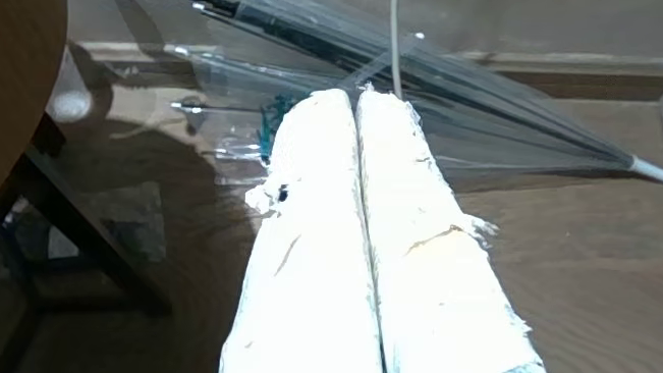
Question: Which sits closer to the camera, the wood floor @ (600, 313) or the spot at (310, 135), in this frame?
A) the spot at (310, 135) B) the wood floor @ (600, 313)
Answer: A) the spot at (310, 135)

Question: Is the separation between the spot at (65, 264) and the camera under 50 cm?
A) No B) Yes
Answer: A) No

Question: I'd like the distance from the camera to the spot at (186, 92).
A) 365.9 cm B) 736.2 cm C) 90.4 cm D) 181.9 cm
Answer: C) 90.4 cm

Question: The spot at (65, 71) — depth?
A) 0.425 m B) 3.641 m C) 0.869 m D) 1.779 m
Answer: C) 0.869 m

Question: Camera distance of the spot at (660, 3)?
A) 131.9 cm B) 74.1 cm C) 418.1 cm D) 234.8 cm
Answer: B) 74.1 cm

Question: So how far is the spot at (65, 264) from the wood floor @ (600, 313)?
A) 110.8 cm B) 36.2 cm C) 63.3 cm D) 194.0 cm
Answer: C) 63.3 cm

